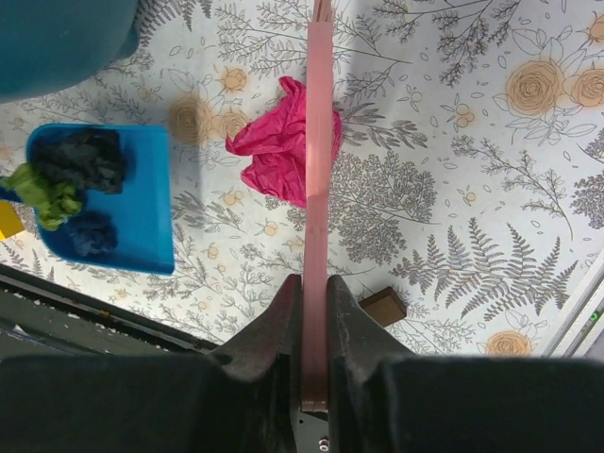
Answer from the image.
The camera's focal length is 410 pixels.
- width across the dark blue scrap near (x=89, y=226) (inches): 1.4
